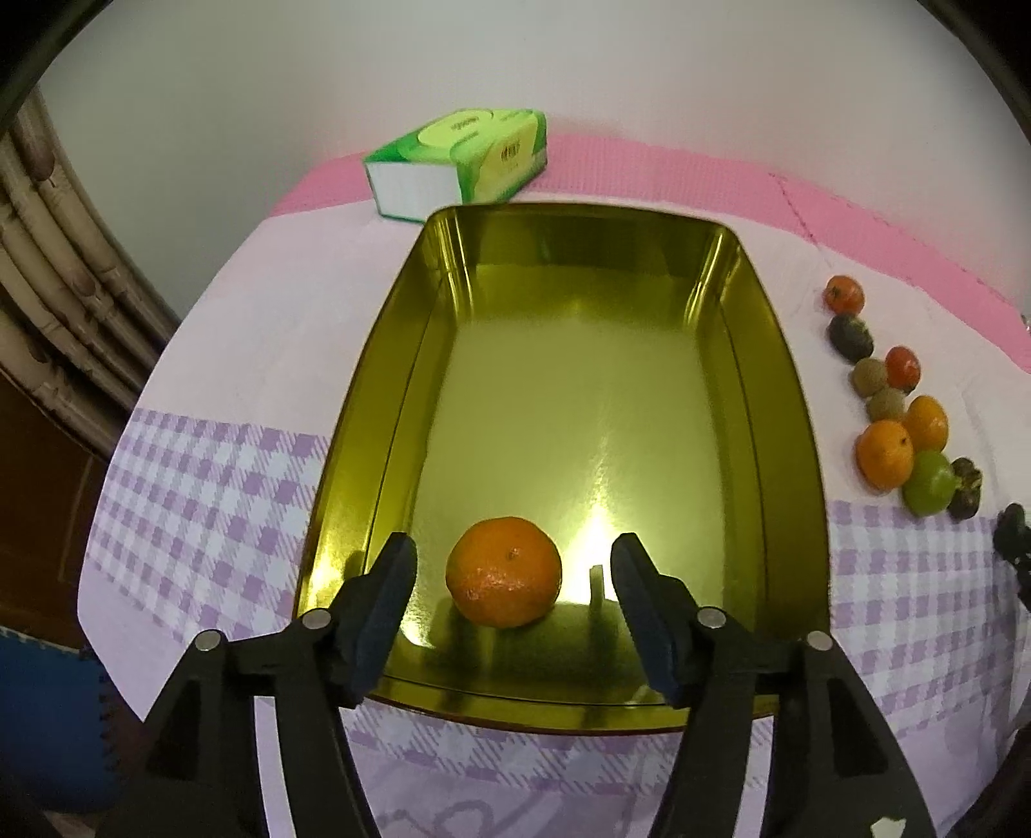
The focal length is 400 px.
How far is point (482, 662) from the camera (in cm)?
13.7
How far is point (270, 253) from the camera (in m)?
0.291
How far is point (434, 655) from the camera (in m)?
0.139
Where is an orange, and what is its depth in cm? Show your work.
Pixel: (502, 574)
Edges: (445, 579), (560, 566)
Size in the image = sqrt((560 - 445)**2 + (579 - 566)**2) = 116 px
Real size ~ 3.9 cm
Depth = focal length * real size / size in the image = 400 * 3.9 / 116 = 13.4 cm
